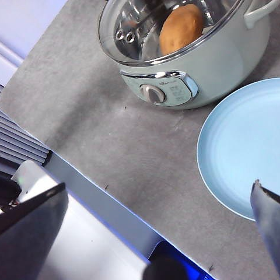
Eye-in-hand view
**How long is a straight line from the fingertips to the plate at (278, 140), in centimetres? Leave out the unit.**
27.4

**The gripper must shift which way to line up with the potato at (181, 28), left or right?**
right

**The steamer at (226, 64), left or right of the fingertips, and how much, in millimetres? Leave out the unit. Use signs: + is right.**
89

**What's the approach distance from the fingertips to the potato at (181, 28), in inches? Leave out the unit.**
11.9

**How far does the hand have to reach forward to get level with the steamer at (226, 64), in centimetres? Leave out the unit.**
24.9

